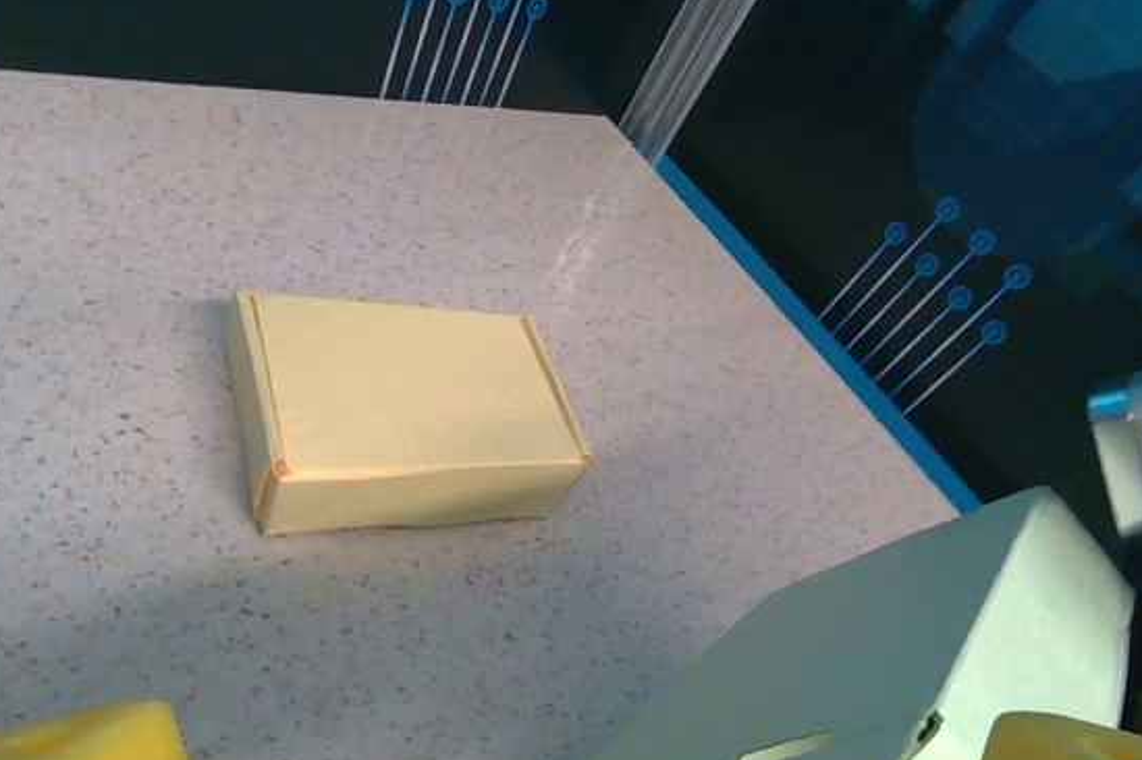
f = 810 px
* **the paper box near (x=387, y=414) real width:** 155 mm
